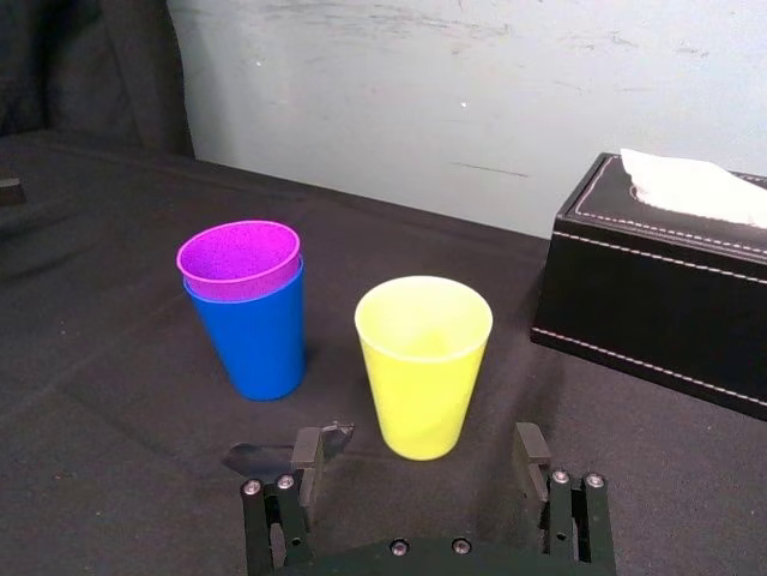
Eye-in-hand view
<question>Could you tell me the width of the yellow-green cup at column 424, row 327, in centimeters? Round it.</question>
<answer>To grasp the yellow-green cup at column 424, row 327, the gripper must open about 5 cm.</answer>
